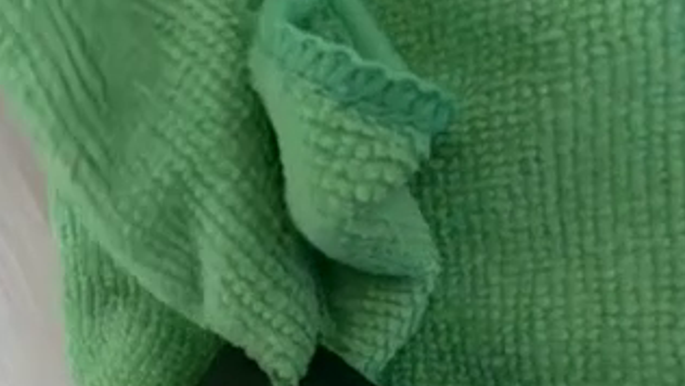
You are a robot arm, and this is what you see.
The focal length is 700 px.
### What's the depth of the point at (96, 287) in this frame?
It's about 11.2 cm away.

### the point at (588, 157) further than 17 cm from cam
no

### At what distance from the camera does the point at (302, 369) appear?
Approximately 9.1 cm.

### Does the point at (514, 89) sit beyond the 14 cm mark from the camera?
no

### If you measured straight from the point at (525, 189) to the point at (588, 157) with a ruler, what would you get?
Roughly 0.8 cm.

